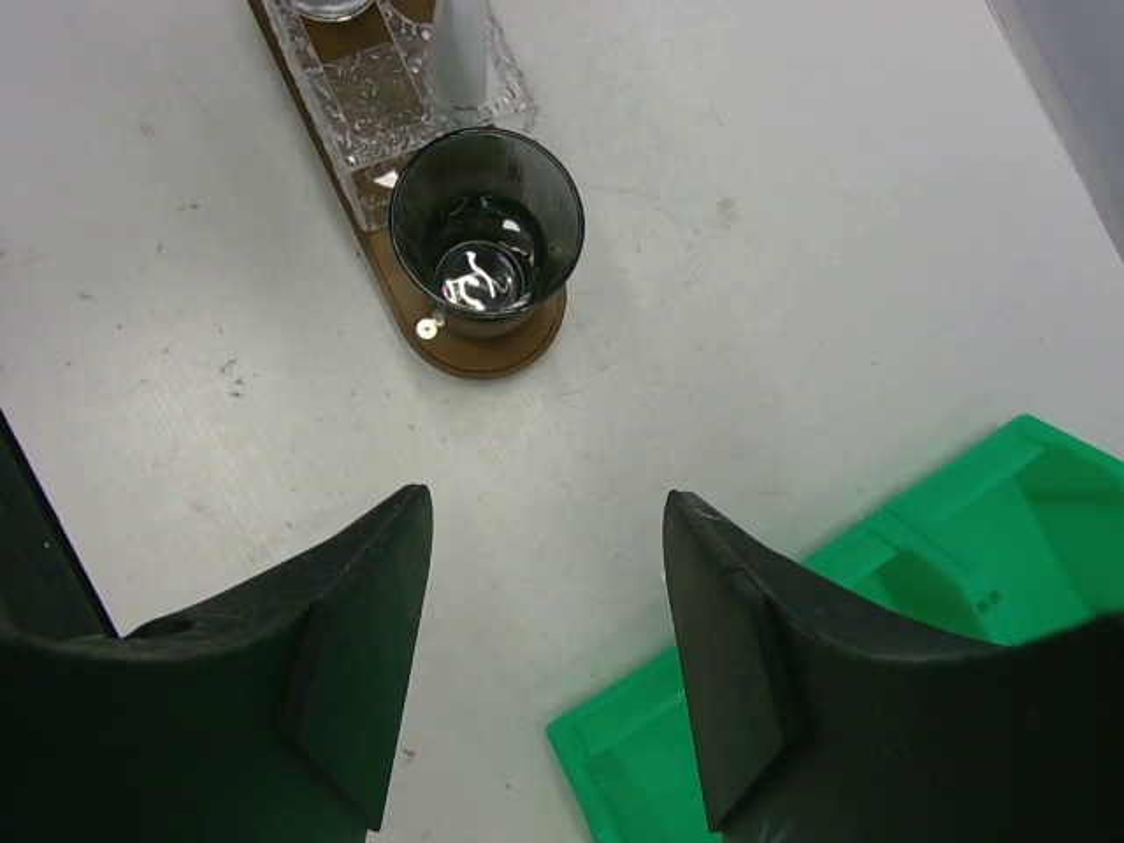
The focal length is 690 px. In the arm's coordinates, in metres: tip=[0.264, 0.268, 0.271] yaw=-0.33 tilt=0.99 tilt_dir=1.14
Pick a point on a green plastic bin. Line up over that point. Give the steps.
Green plastic bin: at (1001, 552)
Spot straight below the gripper: (483, 499)
Error right in the image ≈ 0.345 m
Error up in the image ≈ -0.035 m
Image right, in the arm's axes = (cos(yaw), sin(yaw)) = (cos(-0.33), sin(-0.33)) = (0.946, -0.324)
Image up, in the arm's axes = (-sin(yaw), cos(yaw)) = (0.324, 0.946)
Move = error right · image right + error up · image up = 0.345 · (0.946, -0.324) + (-0.035) · (0.324, 0.946) = (0.315, -0.145) m
Goal = tip + move = (0.264, 0.268) + (0.315, -0.145) = (0.579, 0.123) m
Length of the move = √(0.315² + (-0.145)²) = 0.347 m
Already lined up (within 0.02 m)? 0.347 ≥ 0.02, so no
